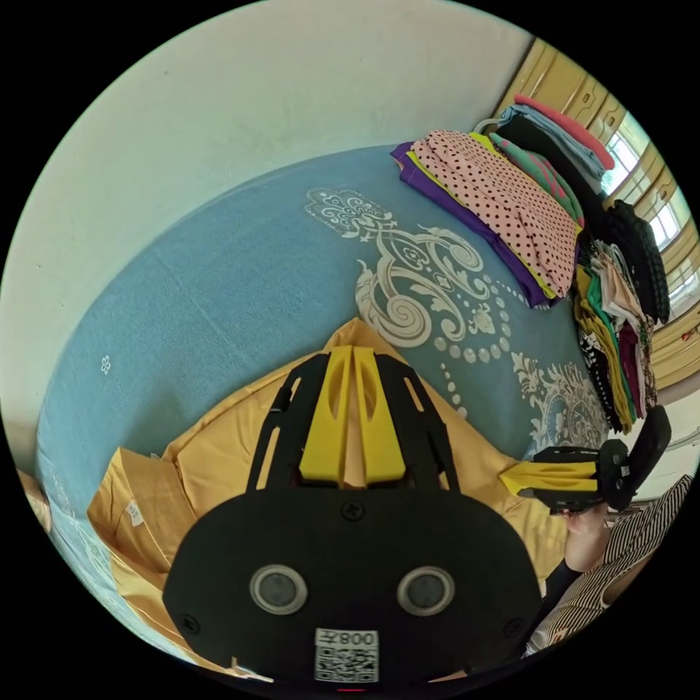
- Please compute the straight-line distance between point 316,297 and point 390,450.
A: 12.7 cm
B: 18.6 cm
C: 27.3 cm
D: 39.9 cm
- B: 18.6 cm
- Tell me the distance from the viewpoint to point 320,217.
A: 59.4 cm
B: 25.1 cm
C: 38.6 cm
- B: 25.1 cm
- Give me the depth of point 329,295.
A: 44.1 cm
B: 22.0 cm
C: 31.2 cm
D: 62.5 cm
- B: 22.0 cm
- Please report the distance between the lens and point 390,450.
A: 6.8 cm
B: 3.3 cm
- A: 6.8 cm
